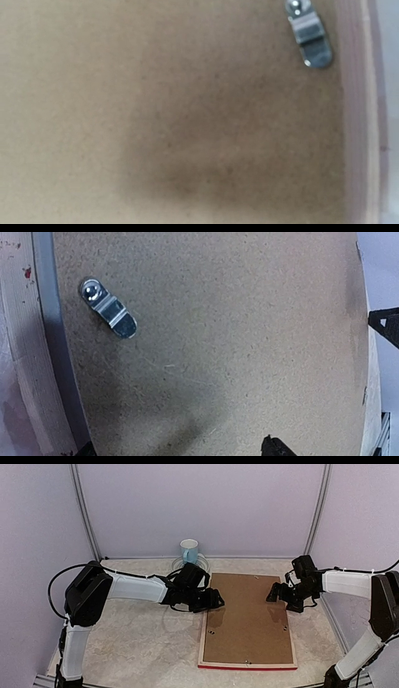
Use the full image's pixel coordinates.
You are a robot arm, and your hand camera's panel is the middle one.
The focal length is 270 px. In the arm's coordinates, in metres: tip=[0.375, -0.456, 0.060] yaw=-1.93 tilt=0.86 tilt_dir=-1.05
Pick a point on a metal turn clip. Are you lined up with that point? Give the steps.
Metal turn clip: at (109, 309)
Spot straight below the gripper: (160, 444)
Error right in the picture ≈ -0.025 m
Error up in the picture ≈ 0.056 m
Picture right, in the arm's axes = (cos(yaw), sin(yaw)) = (cos(-1.93), sin(-1.93)) = (-0.352, -0.936)
Picture up, in the arm's axes = (-sin(yaw), cos(yaw)) = (0.936, -0.352)
Move = error right × picture right + error up × picture up = -0.025 × (-0.352, -0.936) + 0.056 × (0.936, -0.352) = (0.061, 0.004) m
New position = tip + move = (0.375, -0.456) + (0.061, 0.004) = (0.436, -0.452) m
Length of the move = √(0.061² + 0.004²) = 0.061 m
Lined up (within 0.02 m)? 0.061 ≥ 0.02, so no
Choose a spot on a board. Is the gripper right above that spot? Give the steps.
Board: at (225, 290)
Spot straight below the gripper: (160, 444)
Error right in the picture ≈ 0.038 m
Error up in the picture ≈ 0.073 m
Picture right, in the arm's axes = (cos(yaw), sin(yaw)) = (cos(-1.93), sin(-1.93)) = (-0.352, -0.936)
Picture up, in the arm's axes = (-sin(yaw), cos(yaw)) = (0.936, -0.352)
Move = error right × picture right + error up × picture up = 0.038 × (-0.352, -0.936) + 0.073 × (0.936, -0.352) = (0.055, -0.061) m
New position = tip + move = (0.375, -0.456) + (0.055, -0.061) = (0.430, -0.517) m
Length of the move = √(0.055² + (-0.061)²) = 0.082 m
Lined up (within 0.02 m)? 0.082 ≥ 0.02, so no
